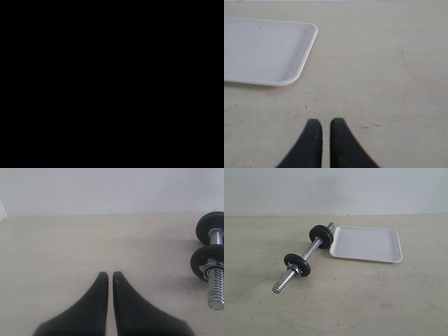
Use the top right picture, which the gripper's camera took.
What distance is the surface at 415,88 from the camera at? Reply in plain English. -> Estimated at 410 mm.
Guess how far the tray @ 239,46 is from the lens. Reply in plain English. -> About 498 mm from the camera.
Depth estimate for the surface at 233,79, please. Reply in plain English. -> Its depth is about 417 mm.
